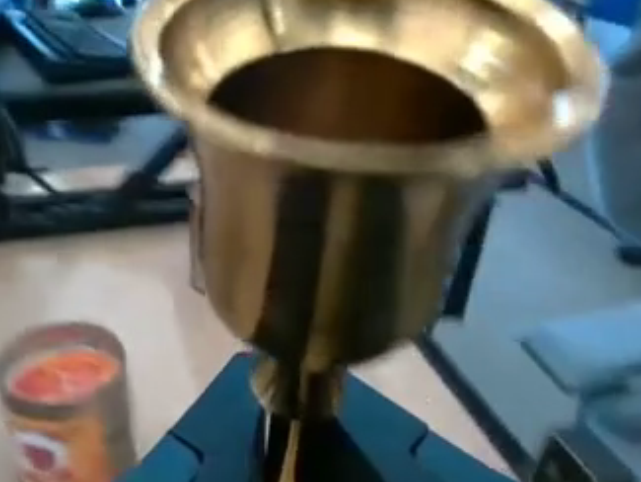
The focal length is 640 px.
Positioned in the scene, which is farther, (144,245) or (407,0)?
(144,245)

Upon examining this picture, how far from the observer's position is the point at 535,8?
0.251 feet

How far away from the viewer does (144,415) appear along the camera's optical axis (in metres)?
0.445

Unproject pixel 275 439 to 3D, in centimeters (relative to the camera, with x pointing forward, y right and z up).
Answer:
(8.5, -0.6, -2.7)

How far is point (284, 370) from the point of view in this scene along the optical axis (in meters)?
0.076

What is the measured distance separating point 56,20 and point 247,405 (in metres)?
1.222

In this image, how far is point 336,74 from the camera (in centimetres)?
8.3

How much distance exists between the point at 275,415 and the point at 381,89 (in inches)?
1.71

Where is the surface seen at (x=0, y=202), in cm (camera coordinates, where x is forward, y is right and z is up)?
(63.6, -33.9, 4.2)

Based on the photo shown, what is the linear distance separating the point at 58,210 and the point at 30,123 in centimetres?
30.8

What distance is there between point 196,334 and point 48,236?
238mm

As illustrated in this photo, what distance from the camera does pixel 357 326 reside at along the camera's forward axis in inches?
2.77

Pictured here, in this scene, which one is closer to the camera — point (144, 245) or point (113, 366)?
point (113, 366)

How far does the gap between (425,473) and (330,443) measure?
16 millimetres

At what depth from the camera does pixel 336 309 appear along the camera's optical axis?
0.068m

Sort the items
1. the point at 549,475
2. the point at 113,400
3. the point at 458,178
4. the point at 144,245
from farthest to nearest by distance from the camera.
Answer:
1. the point at 144,245
2. the point at 549,475
3. the point at 113,400
4. the point at 458,178

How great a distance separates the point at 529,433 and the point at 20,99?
2.540 feet

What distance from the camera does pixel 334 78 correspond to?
83 millimetres

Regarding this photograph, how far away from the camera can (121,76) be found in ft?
3.079

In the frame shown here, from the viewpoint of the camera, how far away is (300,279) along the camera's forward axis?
6.6 cm

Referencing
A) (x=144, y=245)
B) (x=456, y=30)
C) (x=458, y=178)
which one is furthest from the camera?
(x=144, y=245)

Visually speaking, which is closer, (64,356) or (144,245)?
(64,356)

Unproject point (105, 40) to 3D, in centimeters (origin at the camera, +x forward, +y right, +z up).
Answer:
(103.8, -36.1, 33.7)
